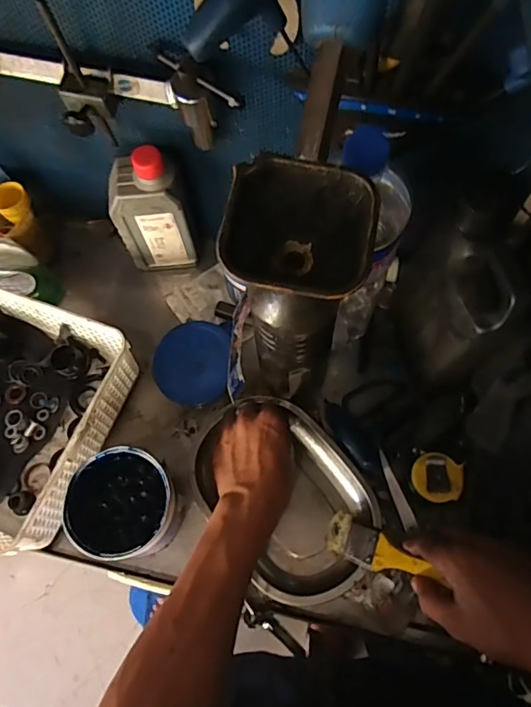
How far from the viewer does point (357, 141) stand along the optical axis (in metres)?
0.335

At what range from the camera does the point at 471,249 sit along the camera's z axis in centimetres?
44.8

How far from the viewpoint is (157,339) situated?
624 millimetres

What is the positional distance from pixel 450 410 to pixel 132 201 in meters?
0.421

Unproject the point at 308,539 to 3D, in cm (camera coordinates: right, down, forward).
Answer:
(4.6, 20.1, 53.6)

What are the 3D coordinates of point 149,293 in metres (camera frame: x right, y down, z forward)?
(-0.152, -0.079, 0.651)

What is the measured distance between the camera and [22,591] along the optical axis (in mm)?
1308

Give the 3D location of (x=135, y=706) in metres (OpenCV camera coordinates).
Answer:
(-0.086, 0.235, 0.330)

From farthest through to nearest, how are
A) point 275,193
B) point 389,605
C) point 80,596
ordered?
point 80,596 > point 389,605 > point 275,193

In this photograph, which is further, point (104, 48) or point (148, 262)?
point (148, 262)

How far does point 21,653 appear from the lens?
1.256 m

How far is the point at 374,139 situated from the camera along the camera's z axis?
33.3 cm

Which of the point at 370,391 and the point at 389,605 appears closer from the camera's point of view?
the point at 389,605

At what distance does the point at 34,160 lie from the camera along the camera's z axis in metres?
0.601

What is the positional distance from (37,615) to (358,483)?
1.151 metres

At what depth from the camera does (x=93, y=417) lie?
1.691ft

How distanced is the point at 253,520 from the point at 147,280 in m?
0.352

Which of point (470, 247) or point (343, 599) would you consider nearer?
point (470, 247)

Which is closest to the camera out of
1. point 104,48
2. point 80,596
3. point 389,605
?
point 104,48

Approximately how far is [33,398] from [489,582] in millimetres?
507

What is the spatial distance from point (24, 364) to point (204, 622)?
0.383m

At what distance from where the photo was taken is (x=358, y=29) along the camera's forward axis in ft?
0.493

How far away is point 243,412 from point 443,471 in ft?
0.732
